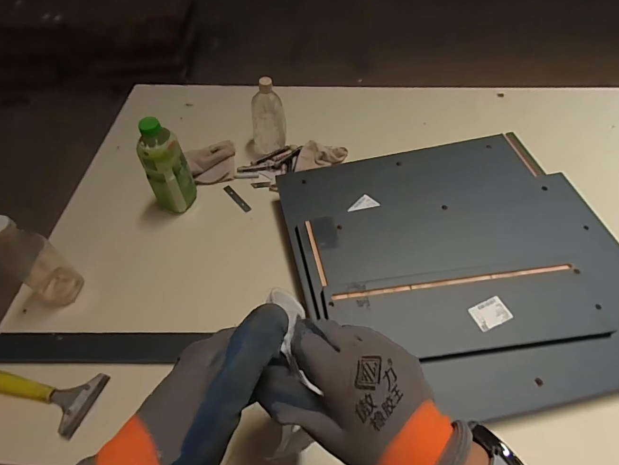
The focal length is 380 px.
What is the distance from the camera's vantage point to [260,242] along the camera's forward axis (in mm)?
818

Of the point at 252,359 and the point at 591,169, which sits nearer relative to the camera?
the point at 252,359

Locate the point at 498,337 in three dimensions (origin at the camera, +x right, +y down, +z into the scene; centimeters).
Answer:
(30.2, 16.8, 63.0)

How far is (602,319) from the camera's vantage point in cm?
65.3

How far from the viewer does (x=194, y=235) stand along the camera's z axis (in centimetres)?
82.7

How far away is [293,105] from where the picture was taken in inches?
47.18

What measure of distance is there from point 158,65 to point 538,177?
2.229 metres

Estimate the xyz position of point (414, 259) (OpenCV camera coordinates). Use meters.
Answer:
(0.194, 0.049, 0.715)

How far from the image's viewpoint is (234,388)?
0.206 metres

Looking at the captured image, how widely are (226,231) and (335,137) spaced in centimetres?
56.3

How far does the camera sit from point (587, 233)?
742 millimetres

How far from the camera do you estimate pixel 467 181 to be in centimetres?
82.5

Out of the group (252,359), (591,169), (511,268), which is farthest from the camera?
(591,169)

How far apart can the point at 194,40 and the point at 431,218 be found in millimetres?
2263

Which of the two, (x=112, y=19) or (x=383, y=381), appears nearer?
(x=383, y=381)

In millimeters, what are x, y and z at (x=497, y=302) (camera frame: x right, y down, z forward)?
(312, 116, 654)

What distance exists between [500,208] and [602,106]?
0.571 metres

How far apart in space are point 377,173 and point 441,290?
1.012 feet

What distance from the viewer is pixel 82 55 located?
203.2 cm

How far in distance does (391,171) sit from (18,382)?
0.800 m

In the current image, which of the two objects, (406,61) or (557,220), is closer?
(557,220)

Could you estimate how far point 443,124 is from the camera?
1.136 meters

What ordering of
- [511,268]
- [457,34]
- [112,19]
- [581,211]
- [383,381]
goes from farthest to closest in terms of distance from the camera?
[457,34] > [112,19] > [581,211] > [511,268] > [383,381]
